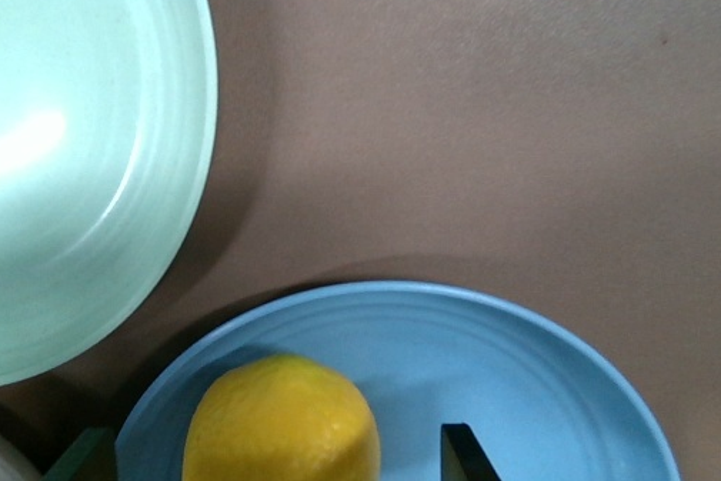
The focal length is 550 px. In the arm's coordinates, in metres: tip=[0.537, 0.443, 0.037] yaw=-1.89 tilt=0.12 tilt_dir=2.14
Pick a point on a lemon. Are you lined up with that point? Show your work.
Lemon: pixel (281, 440)
Where the gripper would land: (279, 433)
Error right in the picture ≈ 0.003 m
Error up in the picture ≈ 0.007 m
Picture right, in the arm's axes = (cos(yaw), sin(yaw)) = (cos(-1.89), sin(-1.89)) = (-0.314, -0.949)
Picture up, in the arm's axes = (-sin(yaw), cos(yaw)) = (0.949, -0.314)
Move = error right * picture right + error up * picture up = 0.003 * (-0.314, -0.949) + 0.007 * (0.949, -0.314) = (0.006, -0.005) m
Target = tip + move = (0.537, 0.443) + (0.006, -0.005) = (0.543, 0.438) m
Distance to move = sqrt(0.006^2 + (-0.005)^2) = 0.008 m
Lined up (within 0.02 m)? 0.008 < 0.02, so yes
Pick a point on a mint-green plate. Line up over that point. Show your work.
Mint-green plate: pixel (37, 72)
Where the gripper would land: (279, 433)
Error right in the picture ≈ -0.072 m
Error up in the picture ≈ 0.107 m
Picture right, in the arm's axes = (cos(yaw), sin(yaw)) = (cos(-1.89), sin(-1.89)) = (-0.314, -0.949)
Picture up, in the arm's axes = (-sin(yaw), cos(yaw)) = (0.949, -0.314)
Move = error right * picture right + error up * picture up = -0.072 * (-0.314, -0.949) + 0.107 * (0.949, -0.314) = (0.124, 0.035) m
Target = tip + move = (0.537, 0.443) + (0.124, 0.035) = (0.661, 0.478) m
Distance to move = sqrt(0.124^2 + 0.035^2) = 0.129 m
Lined up before the move (within 0.02 m)? 0.129 >= 0.02, so no
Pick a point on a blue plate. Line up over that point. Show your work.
Blue plate: pixel (437, 354)
Where the gripper would land: (279, 433)
Error right in the picture ≈ 0.049 m
Error up in the picture ≈ 0.016 m
Picture right, in the arm's axes = (cos(yaw), sin(yaw)) = (cos(-1.89), sin(-1.89)) = (-0.314, -0.949)
Picture up, in the arm's axes = (-sin(yaw), cos(yaw)) = (0.949, -0.314)
Move = error right * picture right + error up * picture up = 0.049 * (-0.314, -0.949) + 0.016 * (0.949, -0.314) = (0.000, -0.052) m
Target = tip + move = (0.537, 0.443) + (0.000, -0.052) = (0.537, 0.391) m
Distance to move = sqrt(0.000^2 + (-0.052)^2) = 0.052 m
Lined up before the move (within 0.02 m)? 0.052 >= 0.02, so no
